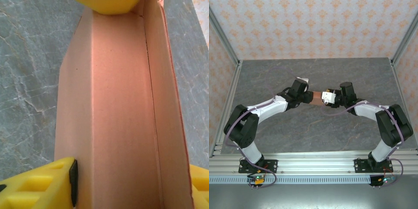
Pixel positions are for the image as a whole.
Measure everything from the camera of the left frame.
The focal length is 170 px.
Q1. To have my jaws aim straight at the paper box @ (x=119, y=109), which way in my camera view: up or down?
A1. up

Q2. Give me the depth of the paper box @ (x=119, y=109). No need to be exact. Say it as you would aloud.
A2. eight centimetres

